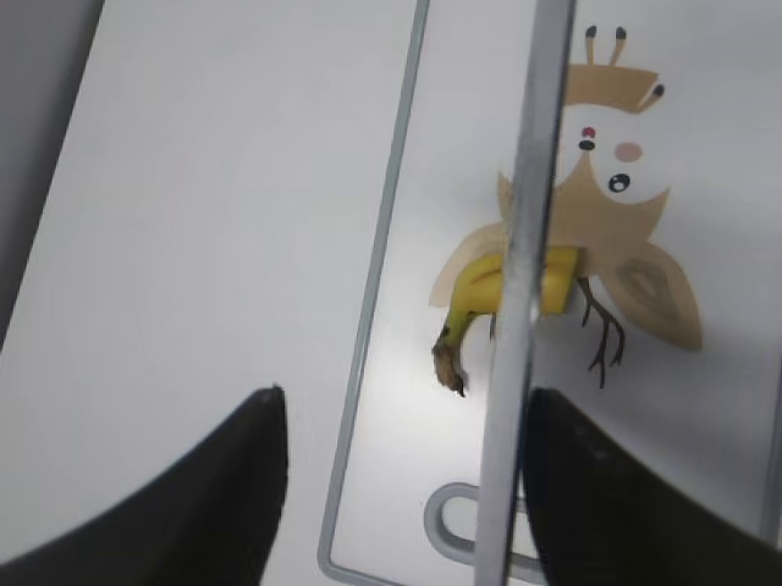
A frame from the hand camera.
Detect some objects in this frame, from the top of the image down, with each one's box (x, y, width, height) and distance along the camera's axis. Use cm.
1. white cutting board: [334, 0, 448, 585]; 30.3 cm
2. yellow banana piece: [433, 247, 146, 150]; 31.2 cm

